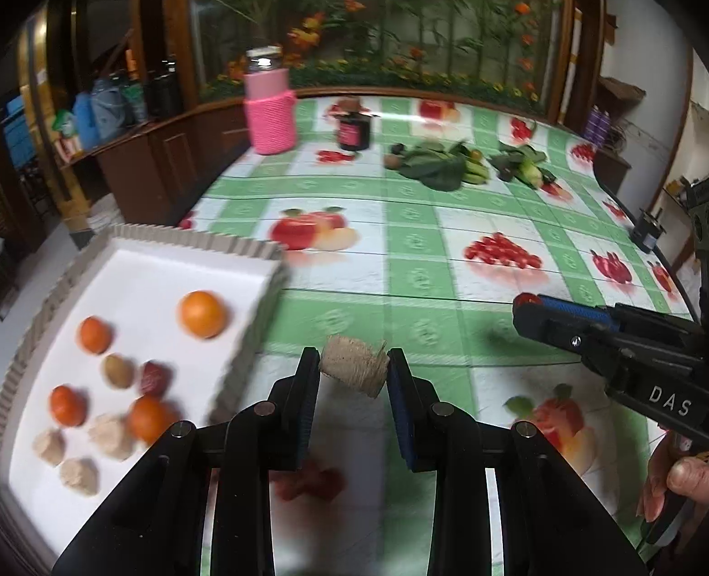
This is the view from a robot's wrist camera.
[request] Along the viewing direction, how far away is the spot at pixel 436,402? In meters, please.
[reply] 0.08 m.
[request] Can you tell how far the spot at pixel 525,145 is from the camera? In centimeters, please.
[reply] 40 cm.
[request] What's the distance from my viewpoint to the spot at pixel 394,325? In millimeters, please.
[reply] 204 mm.
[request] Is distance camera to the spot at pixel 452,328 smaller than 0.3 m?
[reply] Yes.
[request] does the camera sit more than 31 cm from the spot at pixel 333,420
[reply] No.
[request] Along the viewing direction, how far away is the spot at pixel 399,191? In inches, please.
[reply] 13 in.
